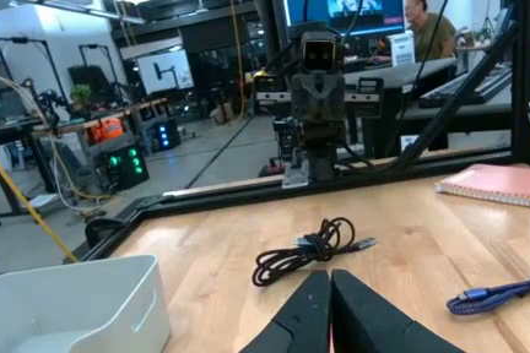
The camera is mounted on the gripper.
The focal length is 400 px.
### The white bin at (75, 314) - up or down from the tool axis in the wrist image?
down

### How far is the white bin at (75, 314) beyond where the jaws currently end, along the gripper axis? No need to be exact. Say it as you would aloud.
eleven inches

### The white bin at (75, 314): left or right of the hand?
left

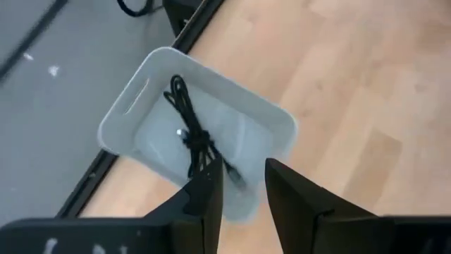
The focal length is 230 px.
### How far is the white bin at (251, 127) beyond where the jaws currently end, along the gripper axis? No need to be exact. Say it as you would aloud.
eight inches

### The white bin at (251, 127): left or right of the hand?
right

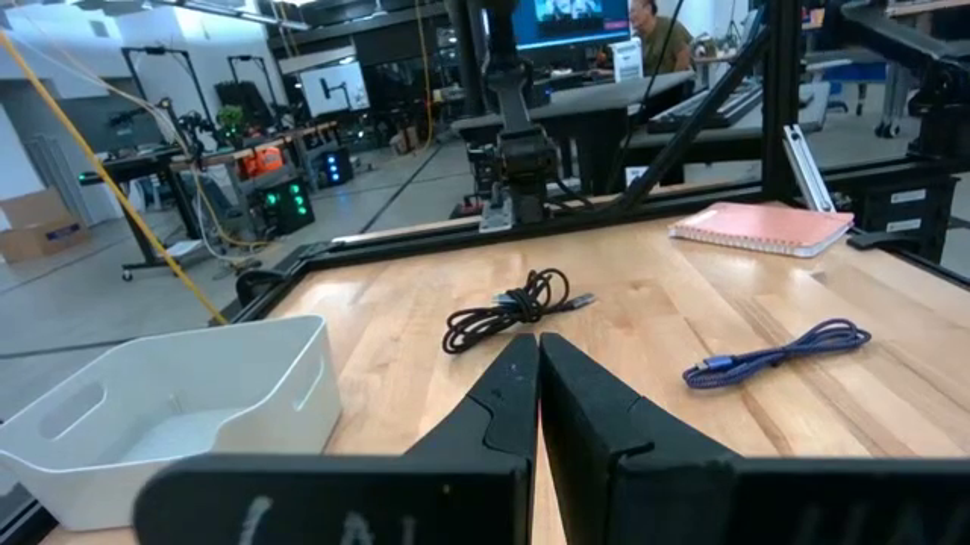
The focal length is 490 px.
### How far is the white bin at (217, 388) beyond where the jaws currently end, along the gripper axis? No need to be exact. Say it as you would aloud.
eleven inches

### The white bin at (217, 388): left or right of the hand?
left

